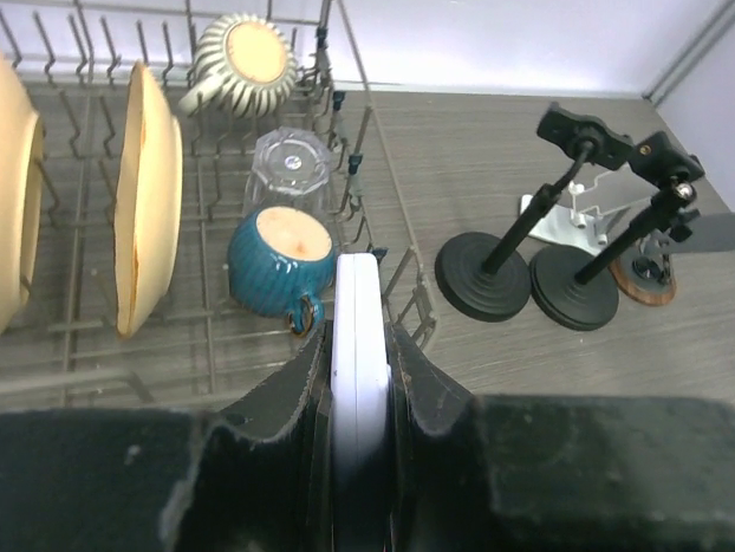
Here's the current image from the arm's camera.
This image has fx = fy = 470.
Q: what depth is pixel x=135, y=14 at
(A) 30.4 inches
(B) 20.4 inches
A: (B)
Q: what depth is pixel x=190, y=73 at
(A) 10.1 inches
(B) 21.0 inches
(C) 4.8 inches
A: (B)
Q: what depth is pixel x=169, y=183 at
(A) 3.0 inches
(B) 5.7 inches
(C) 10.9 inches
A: (C)
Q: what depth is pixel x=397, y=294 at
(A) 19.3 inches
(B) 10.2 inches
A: (A)
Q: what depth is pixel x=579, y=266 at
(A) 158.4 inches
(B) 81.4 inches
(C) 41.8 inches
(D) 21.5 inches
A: (D)
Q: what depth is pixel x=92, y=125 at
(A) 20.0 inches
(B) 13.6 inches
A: (A)
